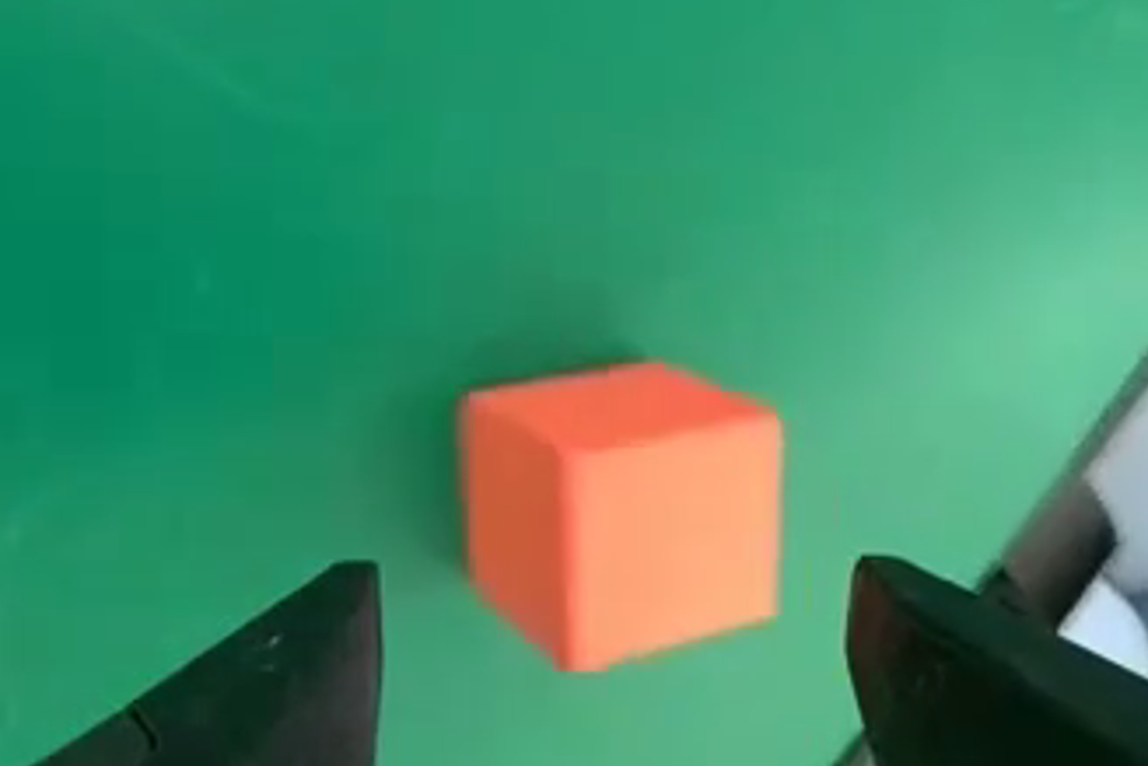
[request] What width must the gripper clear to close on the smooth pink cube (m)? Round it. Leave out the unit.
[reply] 0.04
